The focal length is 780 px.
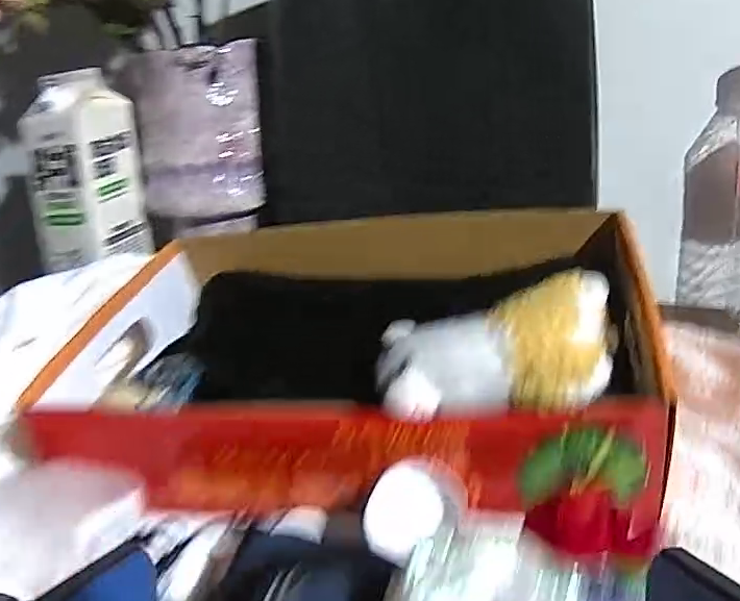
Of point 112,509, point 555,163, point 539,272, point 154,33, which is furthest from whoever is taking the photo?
point 154,33

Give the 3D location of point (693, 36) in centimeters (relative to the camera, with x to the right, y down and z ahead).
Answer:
(25.8, -21.9, 56.5)

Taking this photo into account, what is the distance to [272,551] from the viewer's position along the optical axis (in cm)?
26.9

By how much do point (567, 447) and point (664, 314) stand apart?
0.356m

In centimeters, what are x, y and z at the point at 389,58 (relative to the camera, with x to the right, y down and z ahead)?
(1.3, -18.2, 56.5)

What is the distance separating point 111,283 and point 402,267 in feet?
0.716

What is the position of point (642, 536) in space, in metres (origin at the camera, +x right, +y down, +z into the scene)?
(0.091, 0.078, 0.238)

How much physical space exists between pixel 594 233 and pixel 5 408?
0.395 meters

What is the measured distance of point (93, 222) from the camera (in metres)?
0.624

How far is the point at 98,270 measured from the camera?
1.857 ft

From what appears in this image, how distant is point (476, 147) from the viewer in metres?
0.557

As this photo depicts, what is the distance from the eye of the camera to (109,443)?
36.7 cm

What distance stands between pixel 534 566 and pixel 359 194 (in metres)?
0.414

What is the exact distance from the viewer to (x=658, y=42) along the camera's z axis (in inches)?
22.72

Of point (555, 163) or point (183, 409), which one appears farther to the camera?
point (555, 163)

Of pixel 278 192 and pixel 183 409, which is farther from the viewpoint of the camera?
pixel 278 192

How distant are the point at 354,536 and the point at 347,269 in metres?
0.236

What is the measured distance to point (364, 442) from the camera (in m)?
0.334

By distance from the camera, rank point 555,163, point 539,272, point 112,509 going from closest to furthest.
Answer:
point 112,509, point 539,272, point 555,163

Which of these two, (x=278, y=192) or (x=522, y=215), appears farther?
(x=278, y=192)

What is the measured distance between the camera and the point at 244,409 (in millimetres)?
343

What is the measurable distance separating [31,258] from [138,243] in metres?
0.304

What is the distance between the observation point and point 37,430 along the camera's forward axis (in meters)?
0.374
